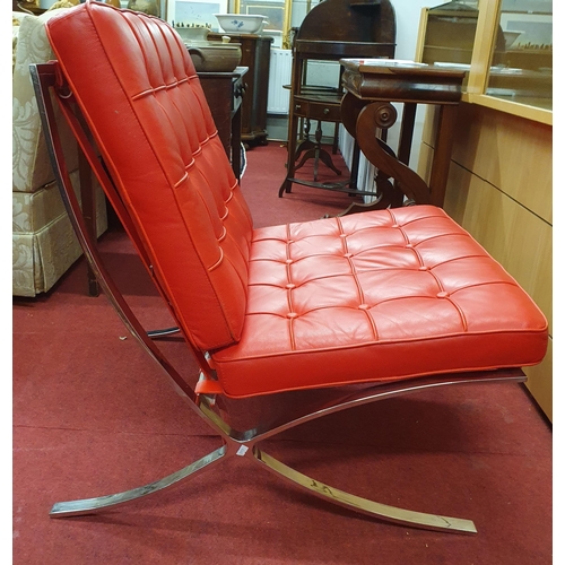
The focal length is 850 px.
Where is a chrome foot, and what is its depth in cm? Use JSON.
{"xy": [366, 503], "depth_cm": 136.8}
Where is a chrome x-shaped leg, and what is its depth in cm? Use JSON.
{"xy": [292, 475], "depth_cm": 137.6}
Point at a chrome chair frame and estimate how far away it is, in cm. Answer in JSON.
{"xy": [207, 377], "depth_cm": 130.5}
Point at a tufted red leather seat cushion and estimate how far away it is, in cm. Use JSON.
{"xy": [375, 305], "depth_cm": 132.2}
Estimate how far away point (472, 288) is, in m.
1.328
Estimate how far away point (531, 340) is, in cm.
124.6
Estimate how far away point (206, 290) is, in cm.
122.5
